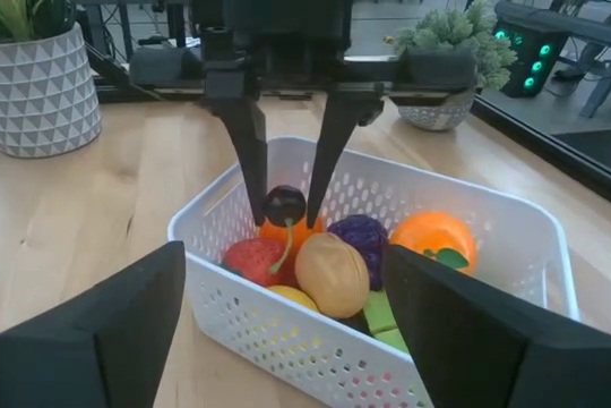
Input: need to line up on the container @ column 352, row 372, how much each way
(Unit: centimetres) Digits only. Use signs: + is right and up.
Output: 3.7, -8.0
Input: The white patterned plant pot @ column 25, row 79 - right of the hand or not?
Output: nope
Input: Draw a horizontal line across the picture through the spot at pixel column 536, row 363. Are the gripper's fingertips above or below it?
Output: above
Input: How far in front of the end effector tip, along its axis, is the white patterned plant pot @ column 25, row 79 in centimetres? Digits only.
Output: 29.5
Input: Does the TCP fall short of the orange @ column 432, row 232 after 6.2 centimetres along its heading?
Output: yep
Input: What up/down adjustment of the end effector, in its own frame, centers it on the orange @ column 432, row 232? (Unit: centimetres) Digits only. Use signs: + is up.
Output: -4.5
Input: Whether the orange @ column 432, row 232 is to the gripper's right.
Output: yep
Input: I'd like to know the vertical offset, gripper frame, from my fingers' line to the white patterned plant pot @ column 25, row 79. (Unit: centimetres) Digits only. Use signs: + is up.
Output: 4.2
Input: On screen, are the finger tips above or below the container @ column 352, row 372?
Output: above
